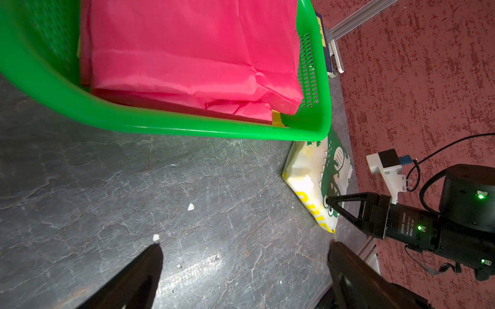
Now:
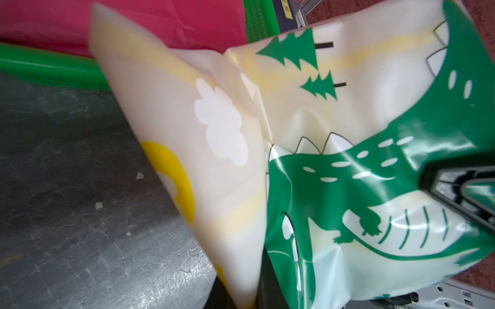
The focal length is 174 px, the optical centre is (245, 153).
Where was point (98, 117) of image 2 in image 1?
[159, 148]
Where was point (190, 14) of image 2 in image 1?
[260, 60]
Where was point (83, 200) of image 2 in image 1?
[143, 232]
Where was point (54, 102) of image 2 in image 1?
[125, 133]
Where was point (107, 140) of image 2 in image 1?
[166, 171]
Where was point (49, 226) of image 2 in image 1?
[115, 258]
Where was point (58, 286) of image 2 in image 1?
out of view
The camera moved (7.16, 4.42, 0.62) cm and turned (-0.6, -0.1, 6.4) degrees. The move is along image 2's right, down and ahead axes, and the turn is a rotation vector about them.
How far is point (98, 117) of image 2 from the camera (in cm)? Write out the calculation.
Match in image 1: (159, 148)
Lens distortion: small
Without the rotation = (159, 148) rotated by (0.6, 0.1, -6.4) degrees = (159, 156)
Disparity in x = 159 - 98 = 61 px
Pixels from centre = 159 - 245 = -86 px
Depth = (focal length * move right - pixels from centre * move ahead) / disparity = (174 * 7.16 - (-86) * 0.62) / 61 = (1245.84 - (-53.32)) / 61 = 1299.16 / 61 = 21.3 cm
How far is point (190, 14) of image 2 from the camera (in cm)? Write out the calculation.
Match in image 1: (260, 60)
Lens distortion: small, but non-square pixels can throw off triangulation
Estimated depth ~ 20.7 cm
